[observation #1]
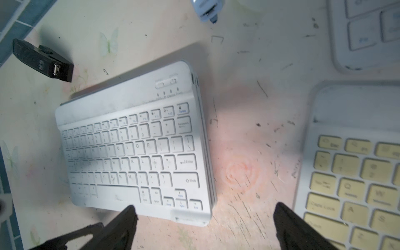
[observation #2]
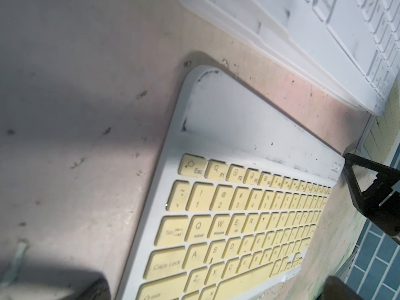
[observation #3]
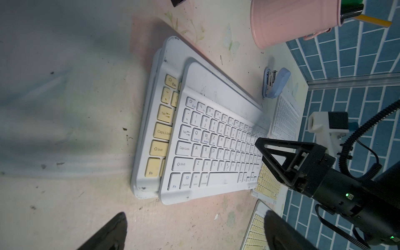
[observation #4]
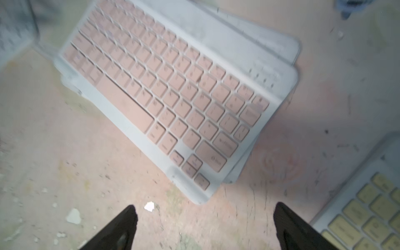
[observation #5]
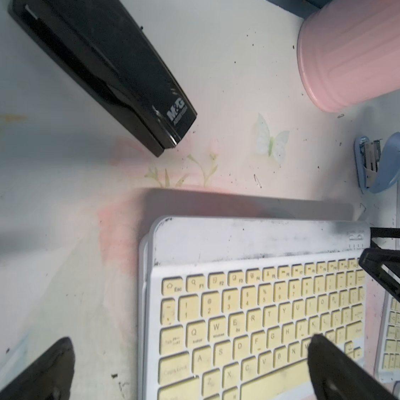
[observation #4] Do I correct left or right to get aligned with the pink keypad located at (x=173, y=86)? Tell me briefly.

Left, no doubt.

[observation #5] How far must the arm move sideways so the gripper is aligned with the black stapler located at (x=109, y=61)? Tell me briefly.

1.5 inches left.

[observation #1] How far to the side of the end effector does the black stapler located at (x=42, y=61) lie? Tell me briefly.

Just about 9.7 inches left.

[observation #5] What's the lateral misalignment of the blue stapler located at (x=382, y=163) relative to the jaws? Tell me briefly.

7.9 inches right to line up with the blue stapler located at (x=382, y=163).

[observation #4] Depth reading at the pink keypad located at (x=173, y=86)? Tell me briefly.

It's 6.2 inches away.

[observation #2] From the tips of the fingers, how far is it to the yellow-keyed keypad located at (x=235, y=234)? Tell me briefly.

approx 2.0 inches

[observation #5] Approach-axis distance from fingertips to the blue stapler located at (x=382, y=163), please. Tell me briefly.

It's 7.0 inches.

